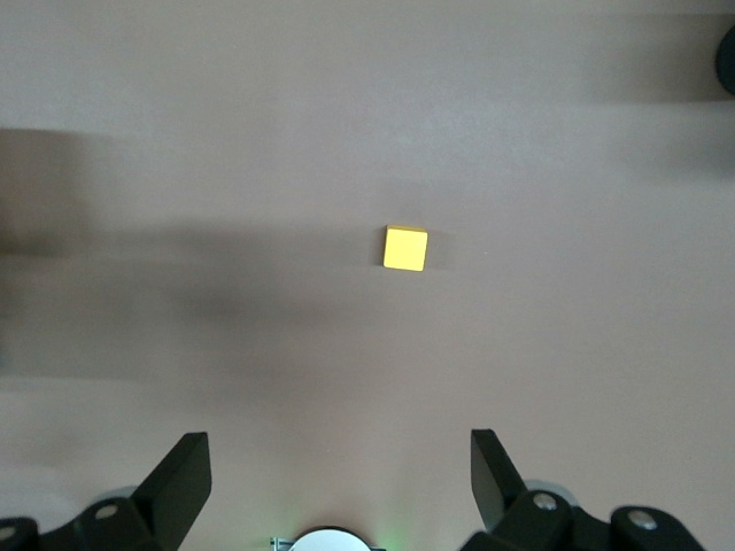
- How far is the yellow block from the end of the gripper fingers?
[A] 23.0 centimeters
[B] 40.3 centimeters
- B
